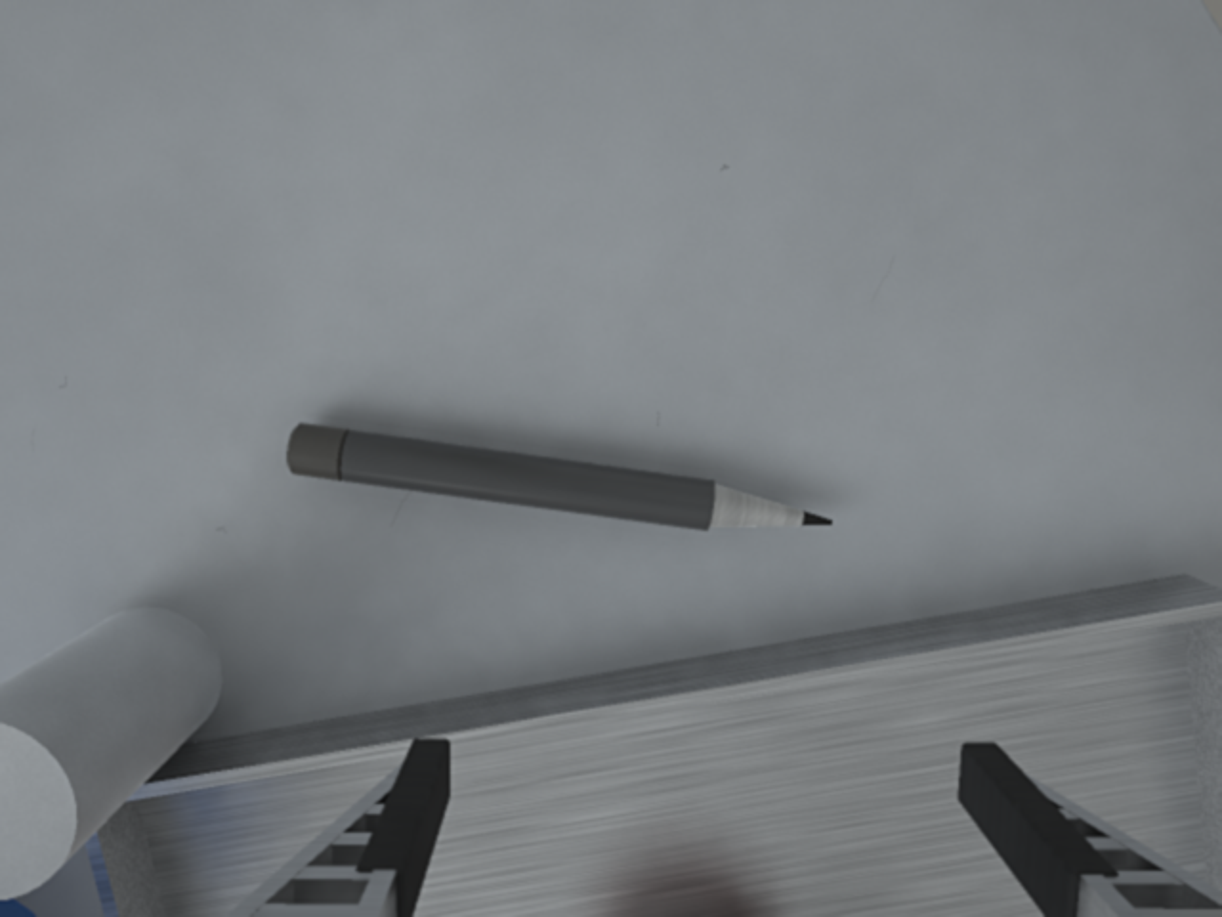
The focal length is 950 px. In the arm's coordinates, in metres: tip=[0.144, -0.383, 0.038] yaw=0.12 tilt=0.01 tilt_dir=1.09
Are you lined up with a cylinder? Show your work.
Cylinder: at (94, 732)
Going straight down, the gripper lands at: (654, 565)
Gap right in the image: about -0.112 m
Gap up in the image: about -0.020 m
Image right, in the arm's axes = (cos(yaw), sin(yaw)) = (cos(0.12), sin(0.12)) = (0.993, 0.120)
Image up, in the arm's axes = (-sin(yaw), cos(yaw)) = (-0.120, 0.993)
Move = gap right * image right + gap up * image up = -0.112 * (0.993, 0.120) + (-0.020) * (-0.120, 0.993) = (-0.109, -0.033) m
Target = tip + move = (0.144, -0.383) + (-0.109, -0.033) = (0.035, -0.416) m
Length of the move = sqrt((-0.109)^2 + (-0.033)^2) = 0.114 m
Lined up (within 0.02 m)? 0.114 >= 0.02, so no
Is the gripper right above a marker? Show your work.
Marker: at (529, 480)
Going straight down, the gripper lands at: (654, 565)
Gap right in the image: about -0.030 m
Gap up in the image: about 0.024 m
Image right, in the arm's axes = (cos(yaw), sin(yaw)) = (cos(0.12), sin(0.12)) = (0.993, 0.120)
Image up, in the arm's axes = (-sin(yaw), cos(yaw)) = (-0.120, 0.993)
Move = gap right * image right + gap up * image up = -0.030 * (0.993, 0.120) + 0.024 * (-0.120, 0.993) = (-0.033, 0.020) m
Target = tip + move = (0.144, -0.383) + (-0.033, 0.020) = (0.111, -0.363) m
Length of the move = sqrt((-0.033)^2 + 0.020^2) = 0.039 m
Lined up (within 0.02 m)? 0.039 >= 0.02, so no
